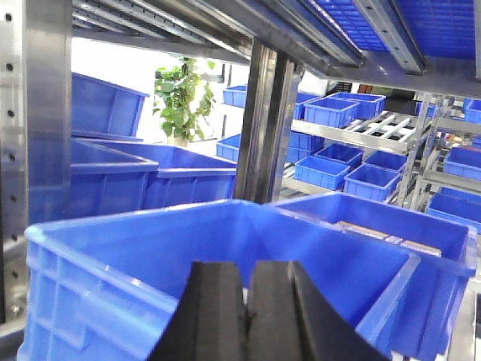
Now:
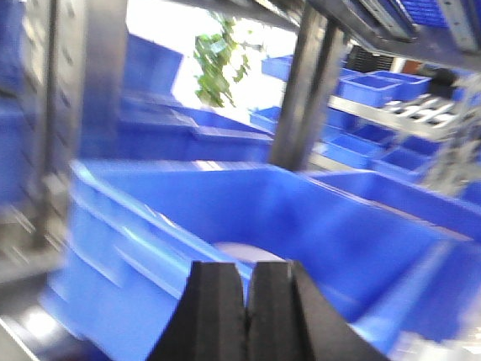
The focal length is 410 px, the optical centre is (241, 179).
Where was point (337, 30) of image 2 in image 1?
[287, 61]
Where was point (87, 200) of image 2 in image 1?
[42, 264]
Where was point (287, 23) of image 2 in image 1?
[239, 58]
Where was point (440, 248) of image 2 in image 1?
[410, 265]
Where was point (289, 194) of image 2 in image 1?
[258, 226]
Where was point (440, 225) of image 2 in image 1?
[409, 239]
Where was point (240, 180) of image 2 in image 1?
[206, 218]
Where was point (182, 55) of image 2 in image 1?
[141, 94]
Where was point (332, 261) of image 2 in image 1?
hidden
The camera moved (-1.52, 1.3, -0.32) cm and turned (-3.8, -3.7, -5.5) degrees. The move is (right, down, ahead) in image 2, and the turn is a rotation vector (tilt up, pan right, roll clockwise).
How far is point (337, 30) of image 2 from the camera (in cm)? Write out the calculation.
Same point in image 1: (287, 61)
Lens distortion: small
Corrected for the turn = (287, 61) rotated by (3.8, 3.7, 5.5) degrees = (328, 36)
Parallax in x = 328 - 337 = -9 px, too small to triangulate
Depth ≈ 95.2 cm
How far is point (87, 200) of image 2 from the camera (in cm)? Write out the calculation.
Same point in image 1: (42, 264)
Lens distortion: small
Corrected for the turn = (42, 264) rotated by (3.8, 3.7, 5.5) degrees = (70, 217)
Parallax in x = 70 - 87 = -17 px
Pixels from centre = 70 - 241 = -171 px
Depth = (focal length × move right - pixels from centre × move ahead) / parallax = (410 × (-1.52) - (-171) × (-0.32)) / (-17) = (-623.2 - 54.72) / (-17) = -677.92 / (-17) = 39.9 cm
